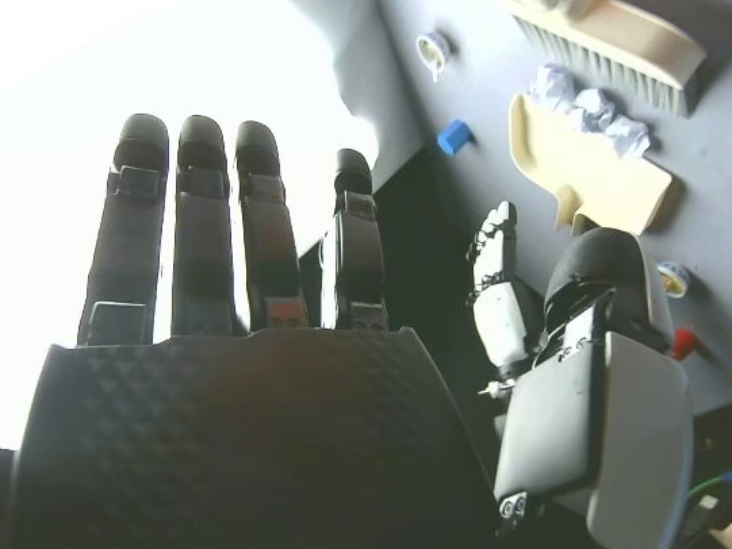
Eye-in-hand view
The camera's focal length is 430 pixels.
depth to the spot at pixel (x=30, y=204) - 45.9cm
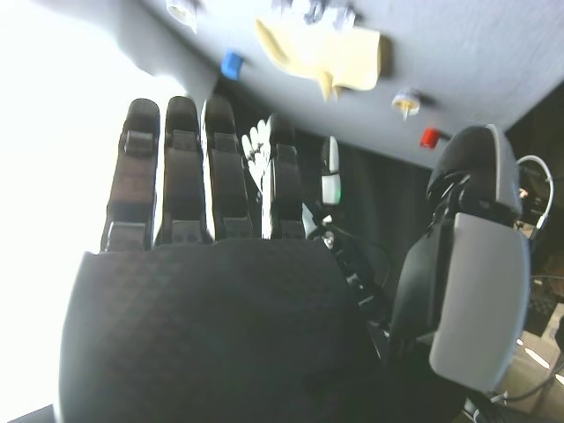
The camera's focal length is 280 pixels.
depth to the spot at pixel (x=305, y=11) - 30.1cm
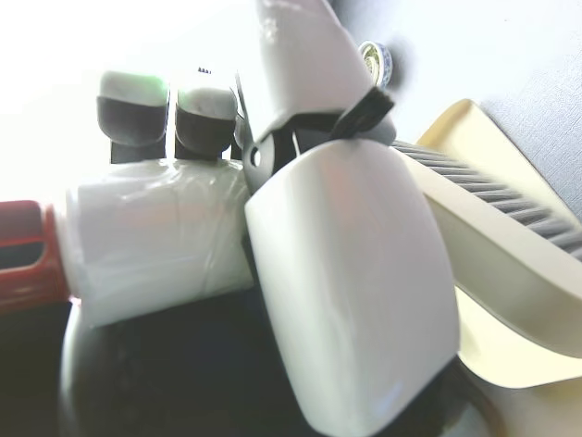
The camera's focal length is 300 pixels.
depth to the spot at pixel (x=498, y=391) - 22.3cm
